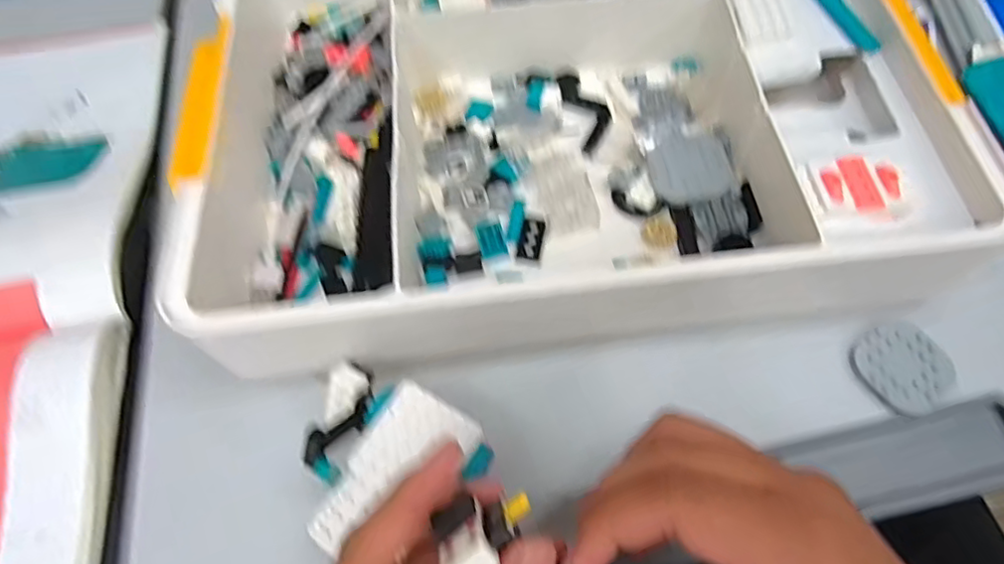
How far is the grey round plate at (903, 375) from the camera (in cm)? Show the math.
Endpoints: (862, 333), (940, 405)
Physical size: about 6.0 cm
Size in the image = sqrt((940 - 862)^2 + (405 - 333)^2) = 106 px
Focal length: about 640 px
Distance = focal length * physical size / size in the image = 640 * 6.0 / 106 = 36.2 cm
